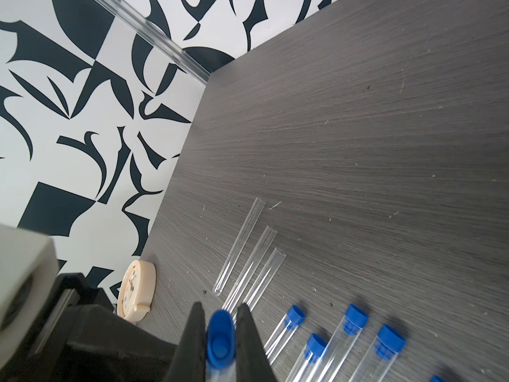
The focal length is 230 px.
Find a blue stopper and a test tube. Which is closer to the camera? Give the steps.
Blue stopper: at (221, 332), depth ≈ 7.5 cm
Test tube: at (250, 221), depth ≈ 35.4 cm
Comparison: 7.5 < 35.4
Closer: blue stopper
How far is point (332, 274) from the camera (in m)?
0.232
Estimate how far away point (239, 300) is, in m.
0.317
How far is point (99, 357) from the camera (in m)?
0.114
